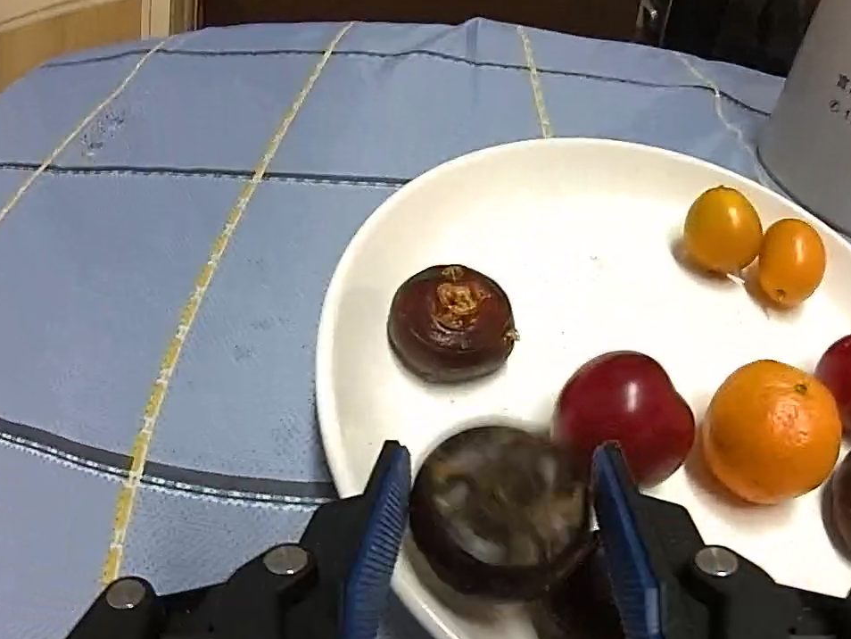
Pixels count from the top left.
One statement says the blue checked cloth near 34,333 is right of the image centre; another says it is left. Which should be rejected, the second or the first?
The first.
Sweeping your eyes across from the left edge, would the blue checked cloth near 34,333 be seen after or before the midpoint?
Before.
